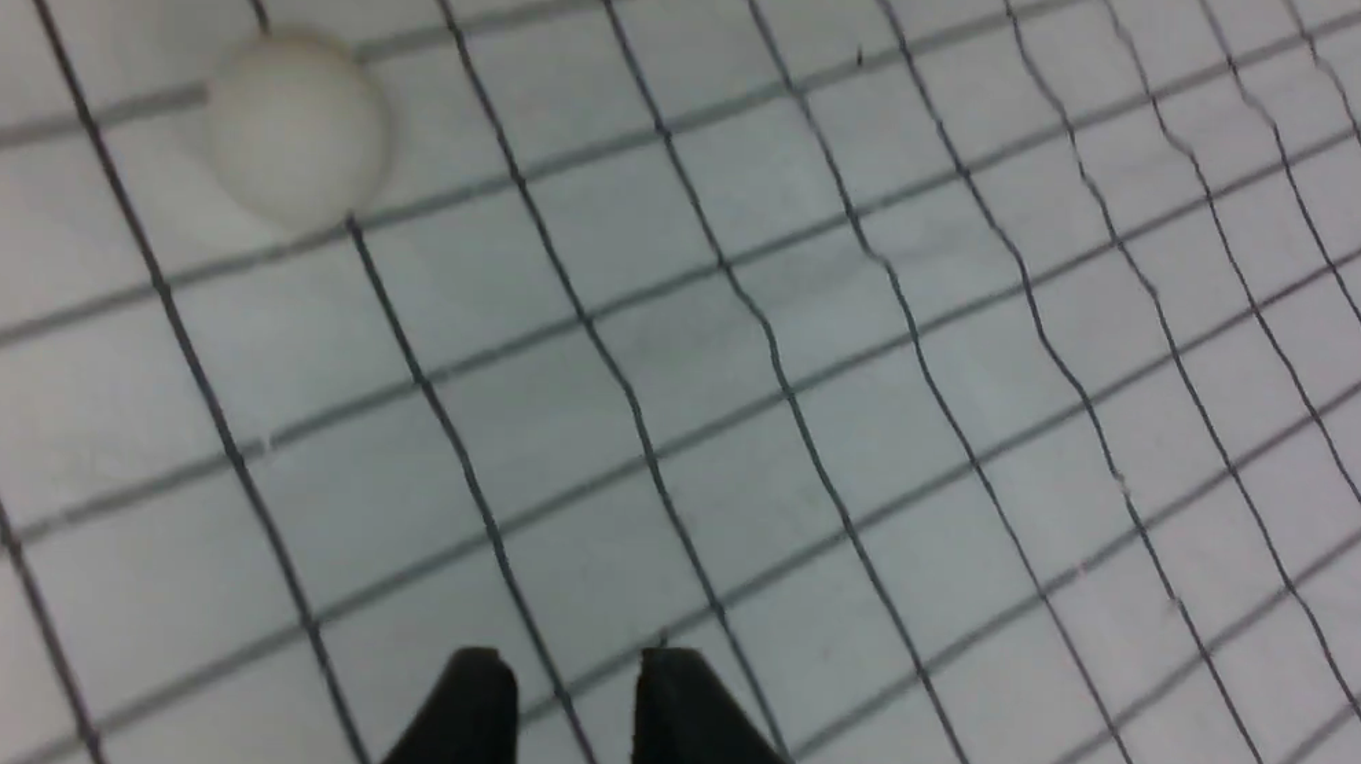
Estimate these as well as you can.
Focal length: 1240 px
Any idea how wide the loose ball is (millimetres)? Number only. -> 44
